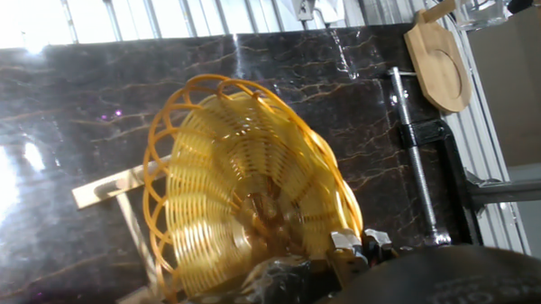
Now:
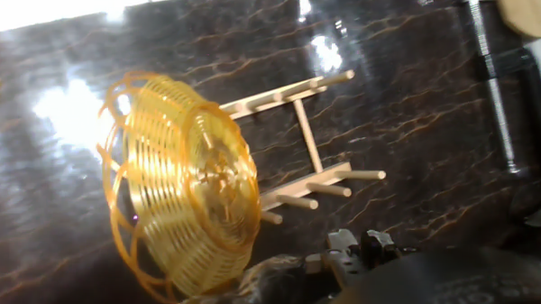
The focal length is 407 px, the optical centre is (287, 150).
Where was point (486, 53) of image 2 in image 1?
[408, 123]
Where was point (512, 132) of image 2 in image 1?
[433, 198]
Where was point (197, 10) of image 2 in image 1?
[128, 57]
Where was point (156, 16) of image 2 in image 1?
[82, 59]
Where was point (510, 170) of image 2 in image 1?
[433, 236]
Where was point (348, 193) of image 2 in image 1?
hidden
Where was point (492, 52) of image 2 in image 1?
[413, 122]
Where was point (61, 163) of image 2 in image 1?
out of view
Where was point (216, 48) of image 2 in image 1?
[146, 97]
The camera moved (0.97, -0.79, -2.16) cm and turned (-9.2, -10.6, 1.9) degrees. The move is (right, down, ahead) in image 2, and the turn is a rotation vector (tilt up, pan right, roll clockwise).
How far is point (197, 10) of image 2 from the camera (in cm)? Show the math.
Same point in image 1: (128, 57)
Lens distortion: small
Without the rotation = (128, 57) rotated by (9.2, 10.6, -1.9) degrees = (200, -4)
Disparity in y = -4 - 10 = -14 px
Pixels from centre = -4 - 150 = -154 px
Depth = (focal length × move down - pixels from centre × move ahead) / disparity = (407 × (-0.79) - (-154) × (-2.16)) / (-14) = (-321.53 - 332.64) / (-14) = -654.17 / (-14) = 46.7 cm
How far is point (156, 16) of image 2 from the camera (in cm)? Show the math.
Same point in image 1: (82, 59)
Lens distortion: small
Without the rotation = (82, 59) rotated by (9.2, 10.6, -1.9) degrees = (158, 2)
Disparity in y = 2 - 16 = -14 px
Pixels from centre = 2 - 150 = -148 px
Depth = (focal length × move down - pixels from centre × move ahead) / disparity = (407 × (-0.79) - (-148) × (-2.16)) / (-14) = (-321.53 - 319.68) / (-14) = -641.21 / (-14) = 45.8 cm
